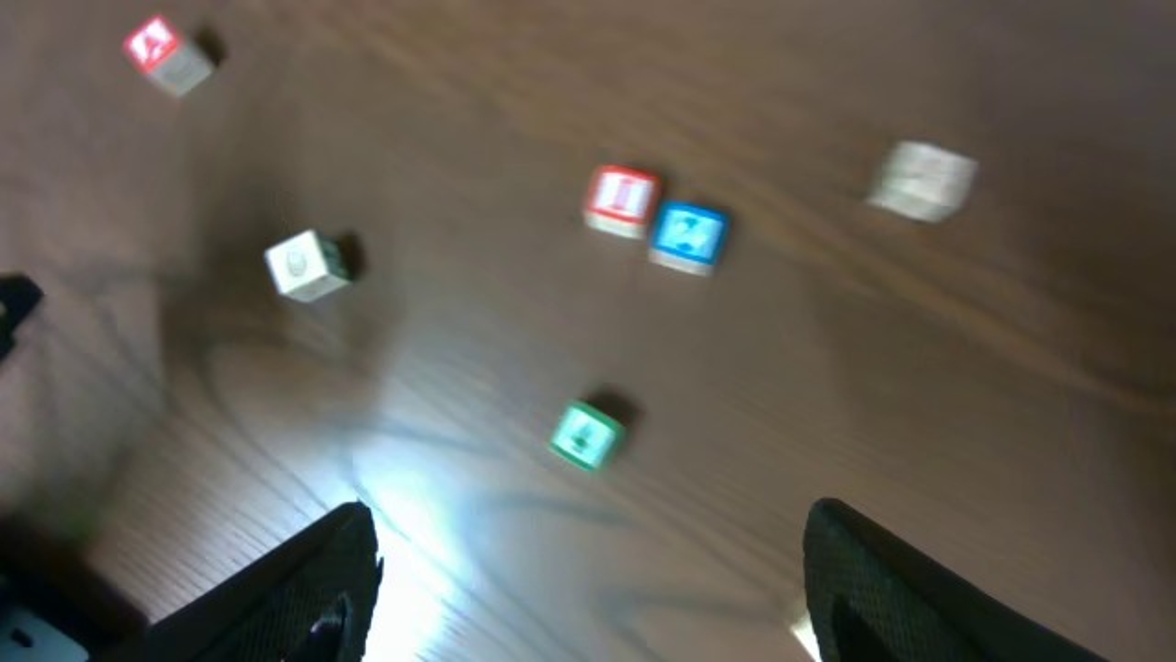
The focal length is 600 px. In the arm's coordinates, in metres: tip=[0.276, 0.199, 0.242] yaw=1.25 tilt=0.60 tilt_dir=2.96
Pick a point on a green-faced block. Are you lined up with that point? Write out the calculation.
Green-faced block: pixel (585, 438)
Spot straight below the gripper: (624, 461)
Offset right in the image ~ -0.020 m
Offset up in the image ~ 0.013 m
Image right, in the arm's axes = (cos(yaw), sin(yaw)) = (cos(1.25), sin(1.25)) = (0.315, 0.949)
Image up, in the arm's axes = (-sin(yaw), cos(yaw)) = (-0.949, 0.315)
Move = offset right * image right + offset up * image up = -0.020 * (0.315, 0.949) + 0.013 * (-0.949, 0.315) = (-0.019, -0.015) m
Target = tip + move = (0.276, 0.199) + (-0.019, -0.015) = (0.257, 0.184) m
Length of the move = sqrt((-0.019)**2 + (-0.015)**2) = 0.024 m
Lined up (within 0.02 m)? 0.024 >= 0.02, so no
